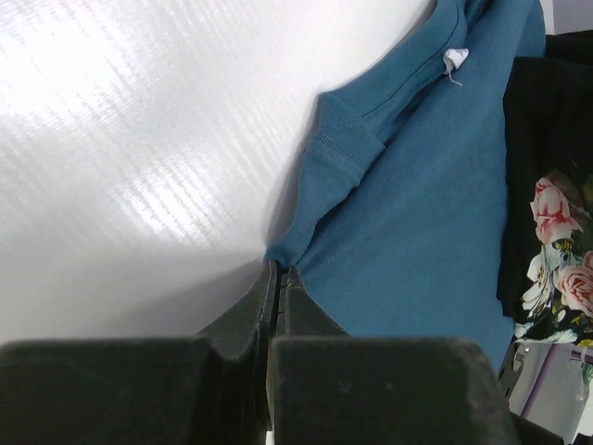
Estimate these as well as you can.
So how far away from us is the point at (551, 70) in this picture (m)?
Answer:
0.225 m.
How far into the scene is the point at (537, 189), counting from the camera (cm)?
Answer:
25.3 cm.
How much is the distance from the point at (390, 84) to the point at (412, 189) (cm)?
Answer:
5.0 cm.
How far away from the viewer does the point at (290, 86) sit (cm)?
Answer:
13.6 cm.
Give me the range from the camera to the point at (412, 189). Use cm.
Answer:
17.2 cm.
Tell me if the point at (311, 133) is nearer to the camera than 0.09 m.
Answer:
No.
